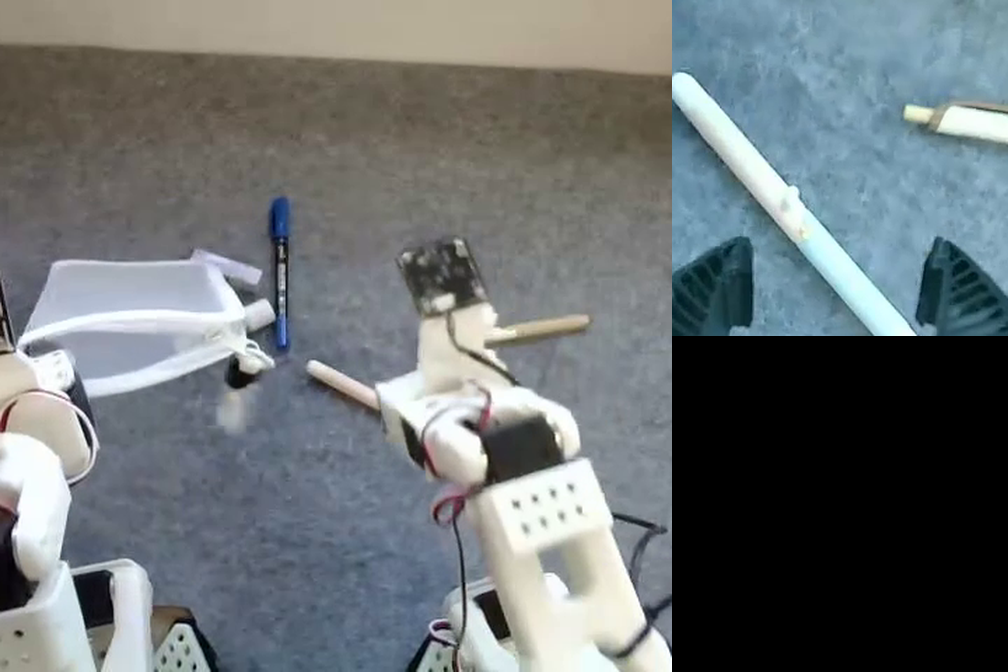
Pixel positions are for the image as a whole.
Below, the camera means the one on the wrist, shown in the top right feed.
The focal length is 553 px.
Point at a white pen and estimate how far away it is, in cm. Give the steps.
Position in the image: (791, 214)
Endpoints: (785, 235), (810, 213)
Size in pixels = √((810 - 785)² + (235 - 213)²) = 33 px
Actual size ≈ 1.2 cm
Depth = focal length · actual size / size in pixels = 553 · 1.2 / 33 = 20.1 cm
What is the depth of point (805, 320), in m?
0.205
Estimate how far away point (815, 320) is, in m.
0.205
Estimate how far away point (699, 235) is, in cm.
20.7
